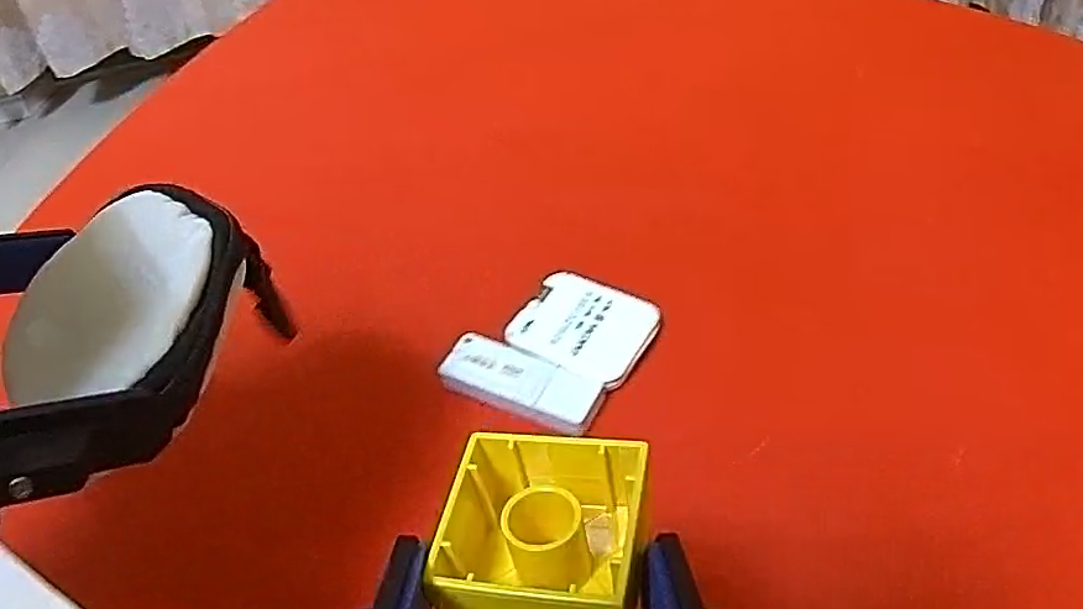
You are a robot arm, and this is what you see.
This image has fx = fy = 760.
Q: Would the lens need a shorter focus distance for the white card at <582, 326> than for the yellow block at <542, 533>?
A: no
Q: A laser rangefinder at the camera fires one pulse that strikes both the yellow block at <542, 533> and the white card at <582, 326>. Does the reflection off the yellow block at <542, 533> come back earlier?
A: yes
